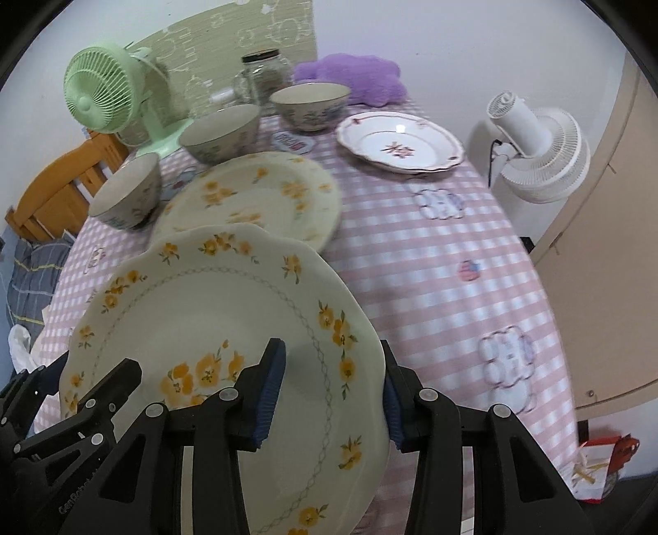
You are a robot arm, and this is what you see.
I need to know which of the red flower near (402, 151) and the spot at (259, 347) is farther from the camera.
red flower near (402, 151)
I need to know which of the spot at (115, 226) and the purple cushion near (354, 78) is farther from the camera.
purple cushion near (354, 78)
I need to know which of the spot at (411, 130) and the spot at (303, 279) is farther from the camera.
spot at (411, 130)
